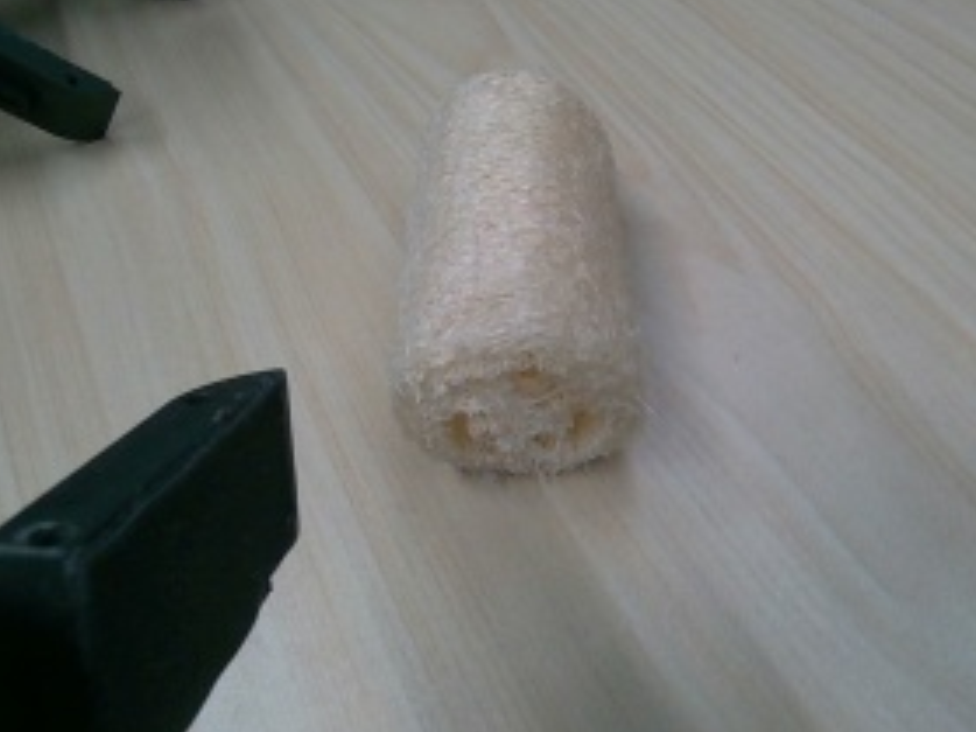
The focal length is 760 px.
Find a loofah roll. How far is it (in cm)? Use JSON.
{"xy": [515, 351], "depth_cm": 12.8}
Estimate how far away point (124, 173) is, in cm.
23.2
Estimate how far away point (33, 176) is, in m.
0.23
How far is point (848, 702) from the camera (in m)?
0.14
